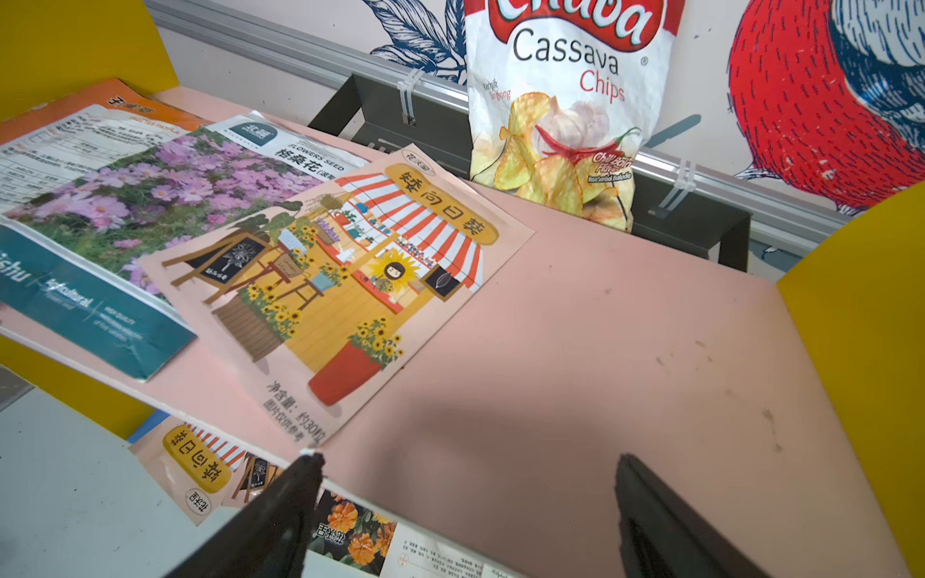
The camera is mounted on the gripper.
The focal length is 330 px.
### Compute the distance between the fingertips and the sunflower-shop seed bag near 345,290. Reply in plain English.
Straight-line range from the fingertips to the sunflower-shop seed bag near 345,290: 9.8cm.

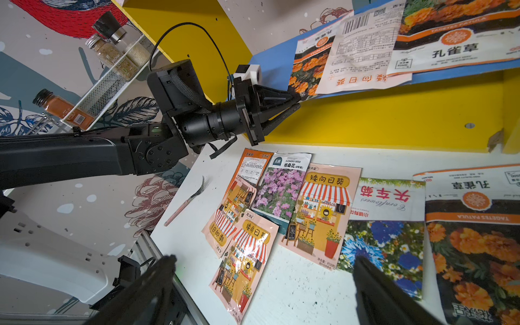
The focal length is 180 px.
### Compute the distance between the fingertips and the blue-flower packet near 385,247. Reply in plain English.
Straight-line range from the fingertips to the blue-flower packet near 385,247: 24.7cm.

